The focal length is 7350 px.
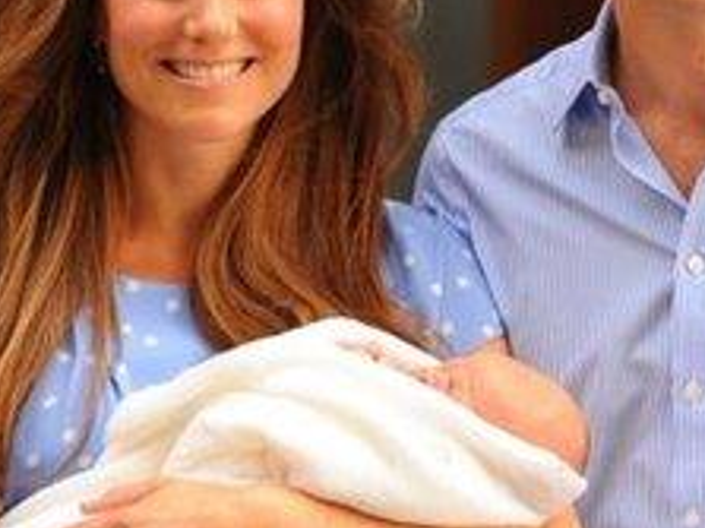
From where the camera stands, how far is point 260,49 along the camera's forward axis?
20.3ft

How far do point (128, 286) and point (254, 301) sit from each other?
0.41ft

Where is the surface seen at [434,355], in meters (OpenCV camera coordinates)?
(0.07, 0.08, 6.27)

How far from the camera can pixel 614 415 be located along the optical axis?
20.6 feet

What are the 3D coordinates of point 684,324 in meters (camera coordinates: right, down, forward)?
(0.28, 0.05, 6.23)

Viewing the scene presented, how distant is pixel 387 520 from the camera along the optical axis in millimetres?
5906

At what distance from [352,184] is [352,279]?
0.15 metres

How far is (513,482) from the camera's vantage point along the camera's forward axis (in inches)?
234

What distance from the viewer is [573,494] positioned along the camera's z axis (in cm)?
597

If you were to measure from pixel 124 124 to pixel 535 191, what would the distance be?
38 cm

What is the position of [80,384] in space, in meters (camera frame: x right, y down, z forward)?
(-0.22, 0.10, 6.08)

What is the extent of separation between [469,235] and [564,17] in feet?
12.7

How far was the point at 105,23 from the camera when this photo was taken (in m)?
6.32

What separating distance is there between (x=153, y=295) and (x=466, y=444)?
0.48 meters

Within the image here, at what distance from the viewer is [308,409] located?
586cm

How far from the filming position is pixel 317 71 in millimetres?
6559

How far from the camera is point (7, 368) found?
19.8ft

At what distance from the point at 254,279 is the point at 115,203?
0.18 m
